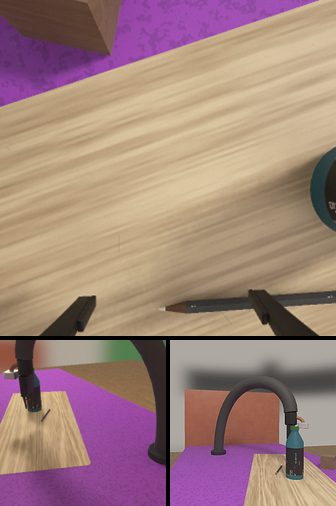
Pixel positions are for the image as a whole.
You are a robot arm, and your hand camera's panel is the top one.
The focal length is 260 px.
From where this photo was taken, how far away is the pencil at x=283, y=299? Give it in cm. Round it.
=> around 16 centimetres
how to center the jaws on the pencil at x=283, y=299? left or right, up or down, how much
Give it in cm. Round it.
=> right: 7 centimetres / down: 3 centimetres
